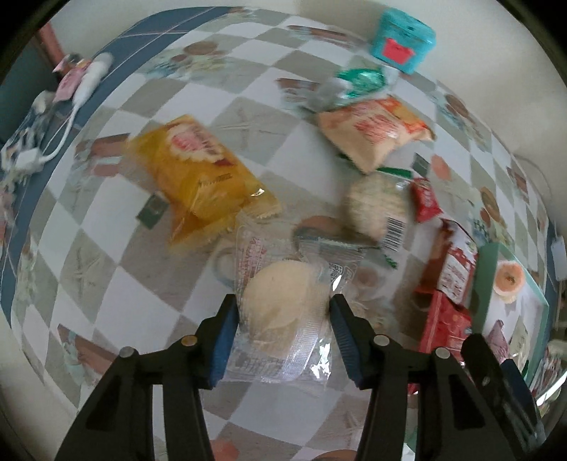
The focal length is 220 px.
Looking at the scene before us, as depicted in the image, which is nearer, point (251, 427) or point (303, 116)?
point (251, 427)

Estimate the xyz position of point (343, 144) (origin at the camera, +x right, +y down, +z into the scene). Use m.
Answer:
(0.045, -0.073, 0.145)

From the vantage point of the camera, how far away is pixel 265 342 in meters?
0.104

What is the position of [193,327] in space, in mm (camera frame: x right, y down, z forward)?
(-61, 56, 132)

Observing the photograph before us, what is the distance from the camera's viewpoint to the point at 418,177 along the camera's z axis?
0.169 metres

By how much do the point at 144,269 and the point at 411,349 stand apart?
0.217 meters

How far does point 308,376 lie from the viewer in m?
0.132

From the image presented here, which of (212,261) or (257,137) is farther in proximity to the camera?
(257,137)

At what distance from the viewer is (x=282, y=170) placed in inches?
6.19

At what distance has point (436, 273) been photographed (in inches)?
5.34

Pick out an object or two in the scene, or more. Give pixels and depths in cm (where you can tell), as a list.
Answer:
- orange pack (198, 170)
- checked counter (117, 248): 13.5 cm
- pale round bun (283, 305): 9.9 cm
- tan bag (371, 131): 13.6 cm

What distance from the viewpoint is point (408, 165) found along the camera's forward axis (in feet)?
0.557

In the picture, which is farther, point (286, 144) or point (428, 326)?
point (286, 144)

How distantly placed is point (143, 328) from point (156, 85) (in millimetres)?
246

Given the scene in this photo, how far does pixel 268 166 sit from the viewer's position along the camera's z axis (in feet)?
0.514

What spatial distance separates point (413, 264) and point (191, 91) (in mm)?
261

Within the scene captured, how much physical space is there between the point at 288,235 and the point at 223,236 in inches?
1.74

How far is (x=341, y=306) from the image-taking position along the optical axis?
0.103 m
